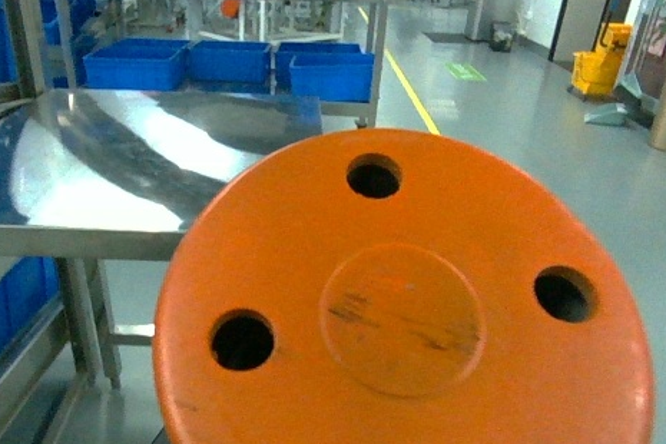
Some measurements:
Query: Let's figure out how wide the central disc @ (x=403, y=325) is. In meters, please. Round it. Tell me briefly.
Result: The central disc @ (x=403, y=325) is roughly 0.02 meters across.
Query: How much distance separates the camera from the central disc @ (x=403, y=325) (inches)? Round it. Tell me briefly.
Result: From where the picture was taken, the central disc @ (x=403, y=325) is about 3 inches away.
